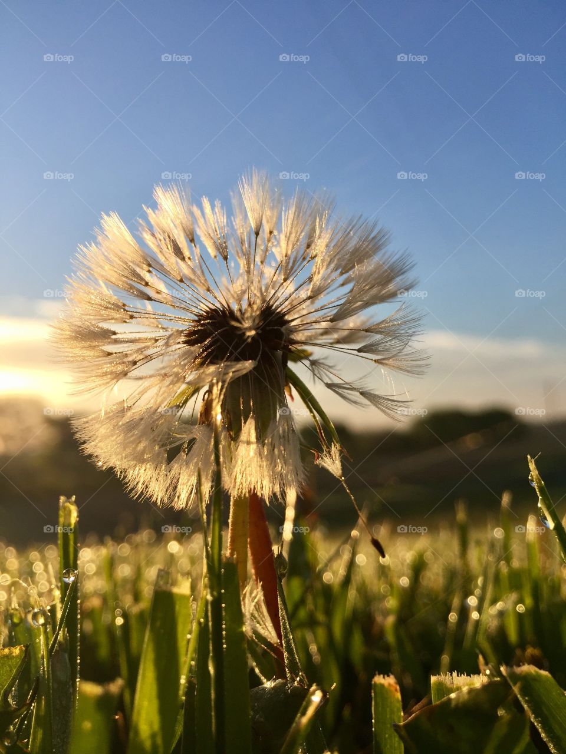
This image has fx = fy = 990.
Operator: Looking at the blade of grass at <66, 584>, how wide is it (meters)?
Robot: 0.002 meters
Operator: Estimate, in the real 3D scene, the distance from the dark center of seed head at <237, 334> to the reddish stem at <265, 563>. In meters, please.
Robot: 0.031 meters
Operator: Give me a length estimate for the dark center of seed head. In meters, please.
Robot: 0.013 meters
